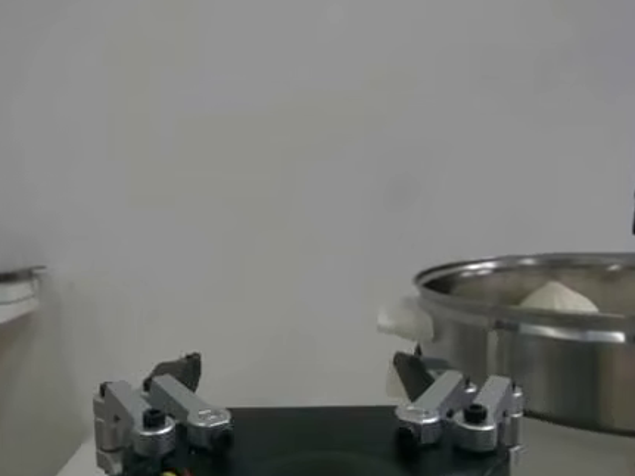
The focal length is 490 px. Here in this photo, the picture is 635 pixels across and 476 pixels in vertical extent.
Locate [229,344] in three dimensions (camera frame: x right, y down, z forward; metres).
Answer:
(-0.128, 0.152, 0.683)

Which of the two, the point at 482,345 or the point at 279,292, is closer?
the point at 482,345

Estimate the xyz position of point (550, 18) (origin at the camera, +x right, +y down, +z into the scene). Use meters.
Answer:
(0.313, -0.297, 0.697)

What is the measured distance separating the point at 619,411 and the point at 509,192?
1.474 feet

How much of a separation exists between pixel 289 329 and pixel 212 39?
16.28 inches

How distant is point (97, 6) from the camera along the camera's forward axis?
636mm

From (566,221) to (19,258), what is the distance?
0.773 metres

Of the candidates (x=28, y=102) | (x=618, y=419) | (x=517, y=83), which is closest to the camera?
(x=618, y=419)

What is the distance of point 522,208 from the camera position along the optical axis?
28.05 inches

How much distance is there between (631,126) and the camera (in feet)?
2.362

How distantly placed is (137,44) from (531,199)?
584mm

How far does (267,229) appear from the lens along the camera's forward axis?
678 mm

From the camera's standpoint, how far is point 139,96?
649mm

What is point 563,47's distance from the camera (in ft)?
2.305

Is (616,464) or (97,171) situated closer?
(616,464)

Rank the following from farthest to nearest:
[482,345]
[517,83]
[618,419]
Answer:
[517,83], [482,345], [618,419]

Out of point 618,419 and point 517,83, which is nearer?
point 618,419

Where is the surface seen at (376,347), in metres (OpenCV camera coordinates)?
(0.082, 0.156, 0.705)

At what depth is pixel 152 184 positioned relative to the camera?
2.158ft

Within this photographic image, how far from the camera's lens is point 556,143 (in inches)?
28.00

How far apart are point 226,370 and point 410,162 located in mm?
391

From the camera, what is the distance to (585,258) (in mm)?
550

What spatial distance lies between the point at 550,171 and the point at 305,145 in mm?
344
